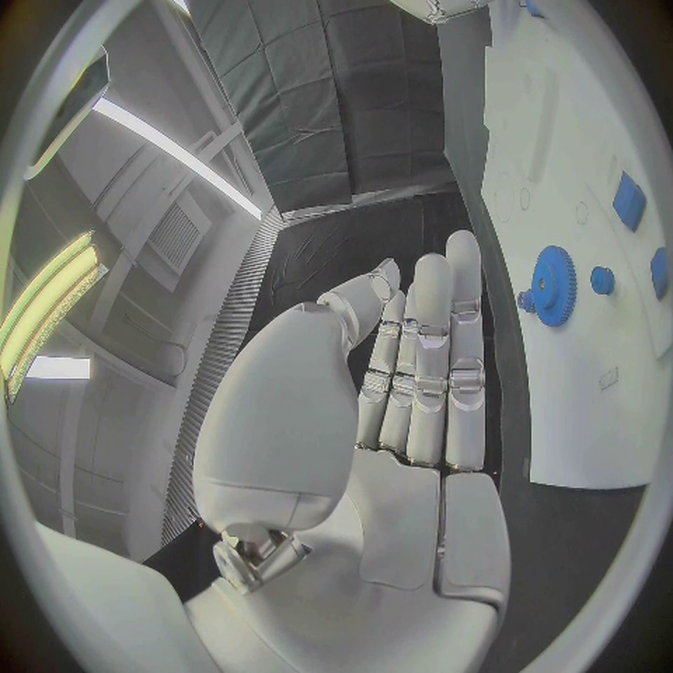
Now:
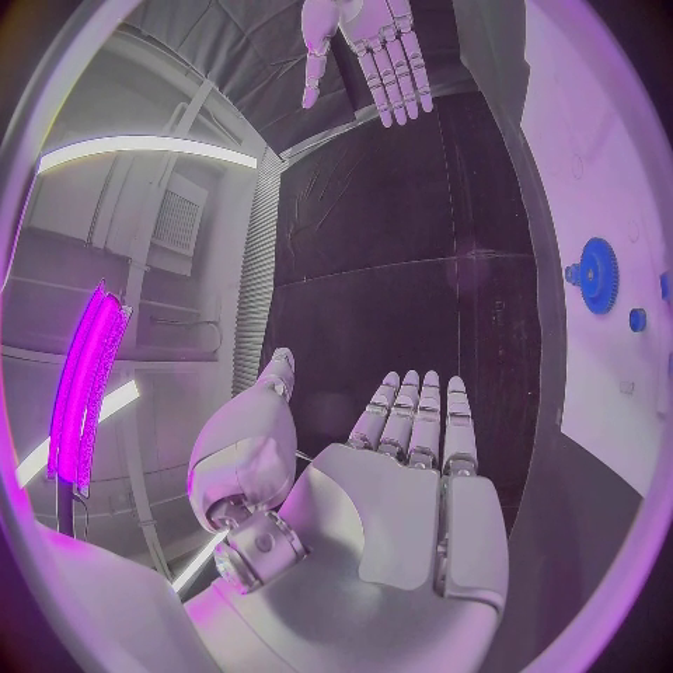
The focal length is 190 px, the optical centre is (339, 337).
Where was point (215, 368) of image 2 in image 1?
[171, 393]
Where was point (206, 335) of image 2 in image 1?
[172, 357]
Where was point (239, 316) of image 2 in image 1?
[207, 348]
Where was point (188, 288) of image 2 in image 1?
[168, 304]
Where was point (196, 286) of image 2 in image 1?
[176, 306]
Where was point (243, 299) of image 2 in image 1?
[215, 333]
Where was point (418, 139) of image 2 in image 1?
[402, 227]
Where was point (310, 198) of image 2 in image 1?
[298, 260]
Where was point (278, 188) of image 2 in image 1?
[273, 243]
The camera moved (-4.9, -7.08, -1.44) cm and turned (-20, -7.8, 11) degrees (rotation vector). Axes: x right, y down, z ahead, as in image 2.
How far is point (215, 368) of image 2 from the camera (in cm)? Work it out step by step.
Same point in image 1: (171, 393)
Lens distortion: too large to triangulate
Depth by eye ≈ 146.5 cm
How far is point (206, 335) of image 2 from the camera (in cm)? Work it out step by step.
Same point in image 1: (172, 357)
Lens distortion: too large to triangulate
Depth by eye ≈ 149.9 cm
